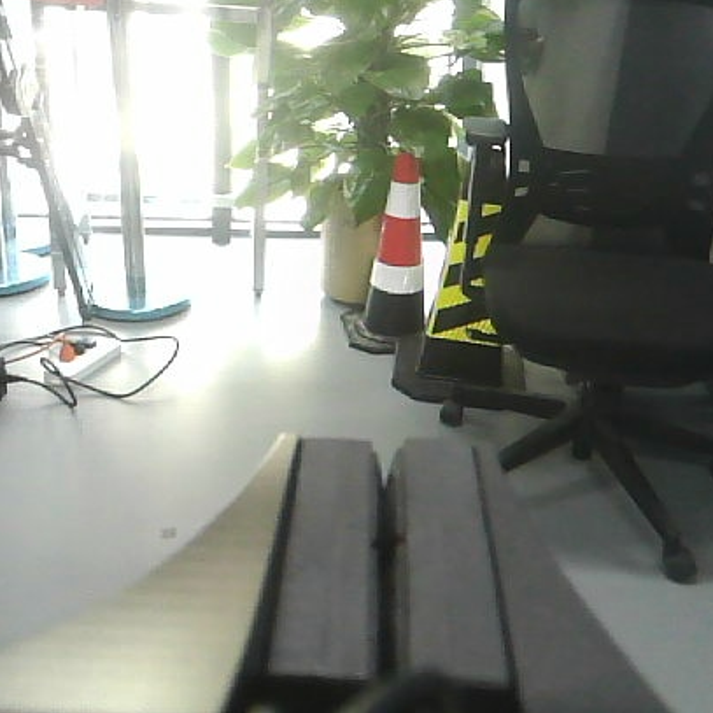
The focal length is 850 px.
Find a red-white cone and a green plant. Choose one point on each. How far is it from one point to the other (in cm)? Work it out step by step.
Red-white cone: pixel (393, 314), depth ≈ 222.7 cm
Green plant: pixel (365, 91), depth ≈ 215.6 cm
Difference across the image ≈ 56.6 cm
Depth difference = 222.7 - 215.6 = 7.1 cm
Straight-line distance = √(difference across the image² + depth difference²) = √(56.6² + 7.1²) = 57.0 cm
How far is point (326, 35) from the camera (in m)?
2.36
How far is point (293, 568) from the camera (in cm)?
8.6
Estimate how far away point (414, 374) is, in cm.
202.5
